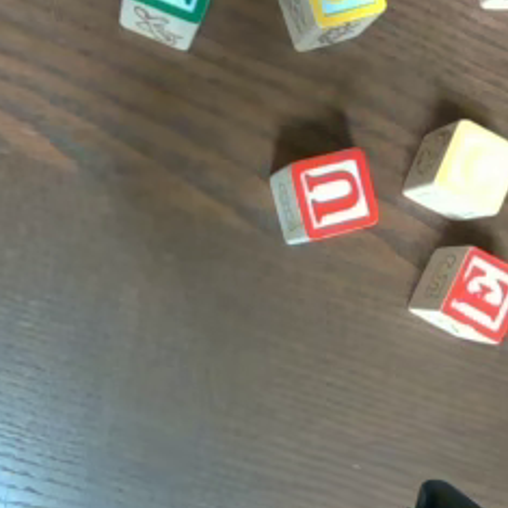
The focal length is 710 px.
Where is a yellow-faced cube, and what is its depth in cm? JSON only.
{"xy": [463, 167], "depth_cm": 27.4}
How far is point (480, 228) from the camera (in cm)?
30.7
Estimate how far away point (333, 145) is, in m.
0.298
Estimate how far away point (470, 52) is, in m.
0.308
